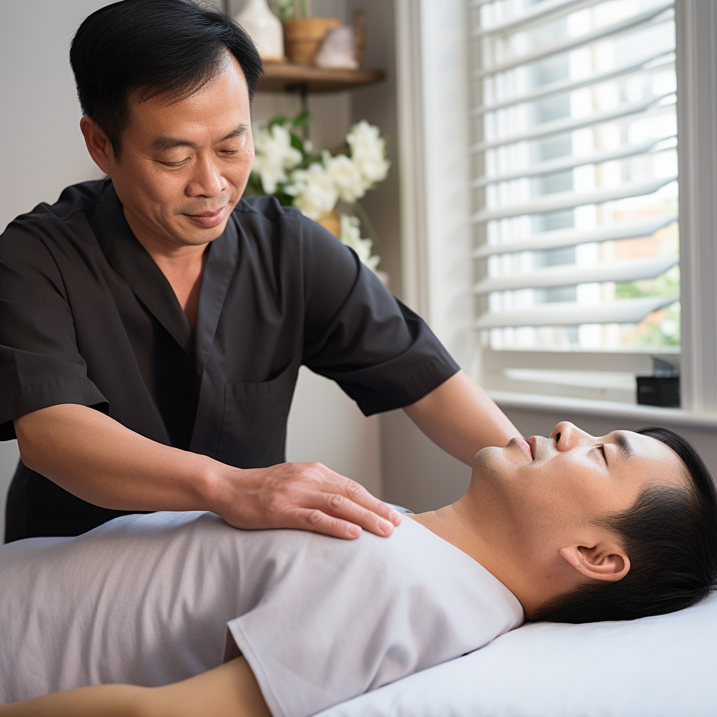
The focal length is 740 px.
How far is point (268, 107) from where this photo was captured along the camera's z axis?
2.57 m

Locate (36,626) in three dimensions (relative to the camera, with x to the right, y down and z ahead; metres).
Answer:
(-0.47, 0.39, 1.07)

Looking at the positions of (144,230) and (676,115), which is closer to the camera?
(144,230)

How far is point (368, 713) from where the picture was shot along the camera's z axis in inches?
34.8

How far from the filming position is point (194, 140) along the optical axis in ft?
3.97

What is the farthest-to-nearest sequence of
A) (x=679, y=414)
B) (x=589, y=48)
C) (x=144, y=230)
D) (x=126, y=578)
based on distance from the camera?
(x=589, y=48) → (x=679, y=414) → (x=144, y=230) → (x=126, y=578)

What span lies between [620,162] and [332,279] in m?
1.05

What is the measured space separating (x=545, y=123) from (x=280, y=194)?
87 cm

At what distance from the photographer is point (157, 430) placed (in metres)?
1.38

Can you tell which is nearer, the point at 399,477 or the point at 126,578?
the point at 126,578

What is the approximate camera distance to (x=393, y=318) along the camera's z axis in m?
1.52

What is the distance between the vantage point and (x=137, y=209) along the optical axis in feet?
4.36

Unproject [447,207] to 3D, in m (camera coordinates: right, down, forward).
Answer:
(0.30, -0.50, 2.46)

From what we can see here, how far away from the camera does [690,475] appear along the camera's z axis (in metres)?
1.16

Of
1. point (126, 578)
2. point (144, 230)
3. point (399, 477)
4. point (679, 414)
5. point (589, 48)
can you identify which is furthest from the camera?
point (399, 477)

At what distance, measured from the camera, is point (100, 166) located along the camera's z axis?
1.33 m

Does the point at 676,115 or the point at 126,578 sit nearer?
the point at 126,578

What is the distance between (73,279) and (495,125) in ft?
5.45

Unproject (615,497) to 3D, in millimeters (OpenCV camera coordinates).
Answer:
(392, 212, 1124)

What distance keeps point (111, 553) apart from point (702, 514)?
2.96 feet

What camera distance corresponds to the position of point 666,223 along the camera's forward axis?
1.89 m

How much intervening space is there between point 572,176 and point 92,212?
57.2 inches

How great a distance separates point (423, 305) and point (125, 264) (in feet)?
4.13
